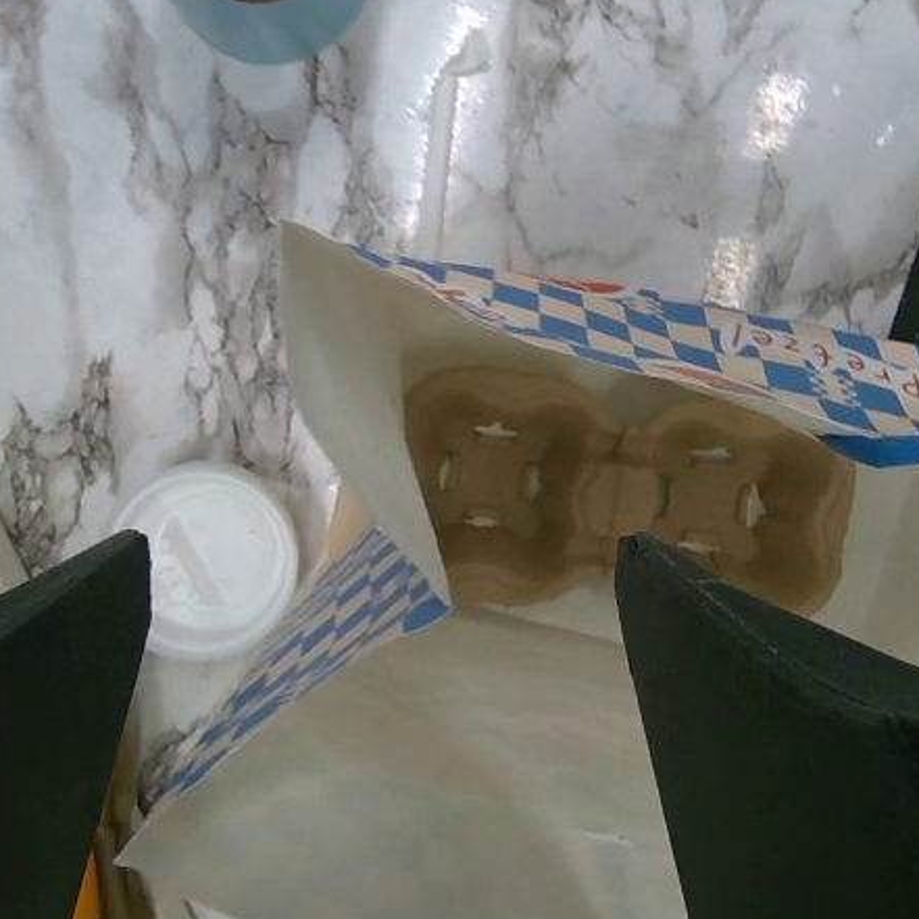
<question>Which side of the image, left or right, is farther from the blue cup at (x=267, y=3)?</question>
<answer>right</answer>
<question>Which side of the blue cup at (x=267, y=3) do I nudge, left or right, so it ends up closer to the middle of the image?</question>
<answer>left</answer>
